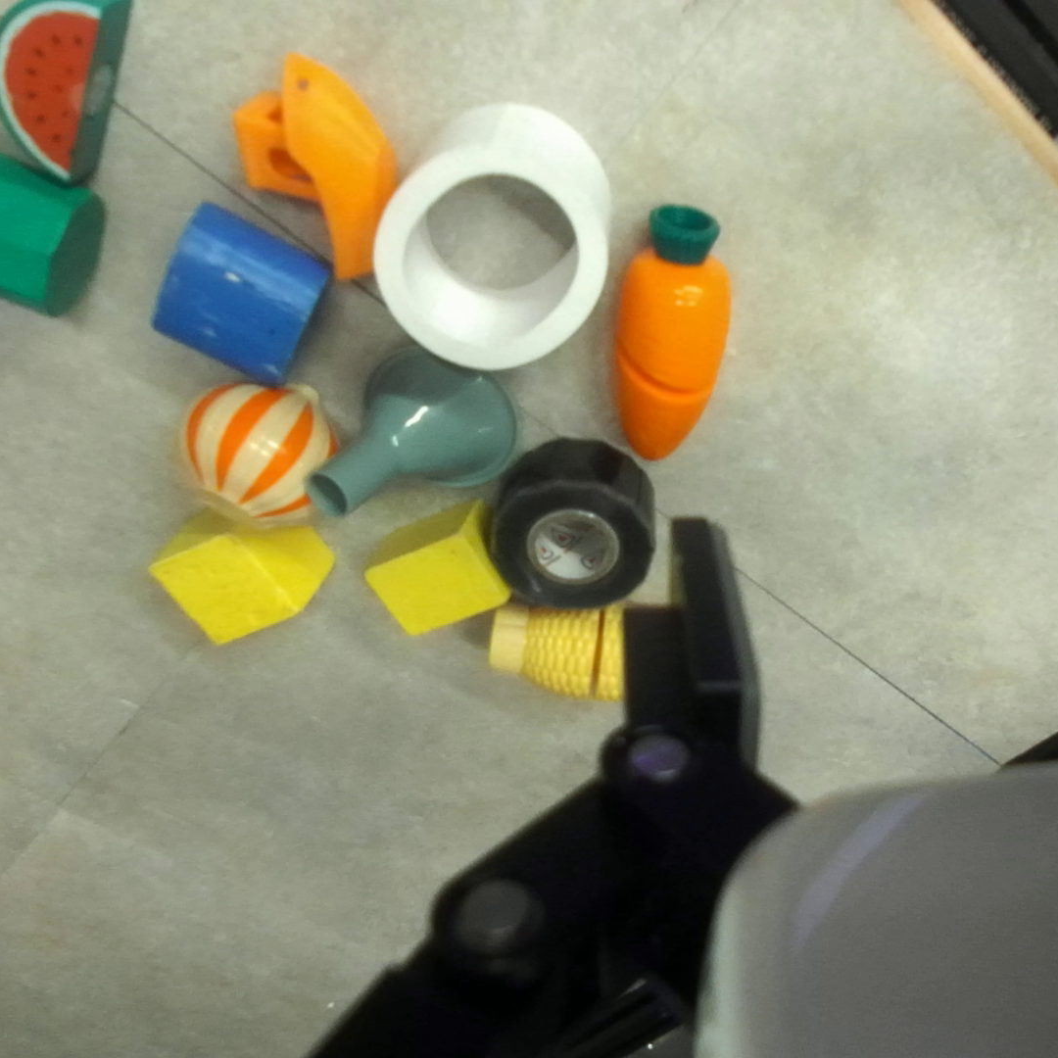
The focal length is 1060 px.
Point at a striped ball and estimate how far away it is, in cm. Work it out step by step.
Position in the image: (260, 439)
Edges: (182, 450), (328, 456)
Span in pixels = sqrt((328 - 182)**2 + (456 - 450)**2) = 146 px
Physical span ~ 4.4 cm
Distance from the camera = focal length * physical span / span in pixels = 1060 * 4.4 / 146 = 31.9 cm
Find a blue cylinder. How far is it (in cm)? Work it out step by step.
Position in the image: (246, 284)
Edges: (209, 355), (270, 234)
Span in pixels = sqrt((270 - 209)**2 + (355 - 234)**2) = 136 px
Physical span ~ 4.1 cm
Distance from the camera = focal length * physical span / span in pixels = 1060 * 4.1 / 136 = 32.0 cm
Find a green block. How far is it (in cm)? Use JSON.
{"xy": [5, 229], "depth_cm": 29.3}
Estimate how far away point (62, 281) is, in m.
0.31
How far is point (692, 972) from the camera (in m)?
0.11
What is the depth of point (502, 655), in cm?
38.8
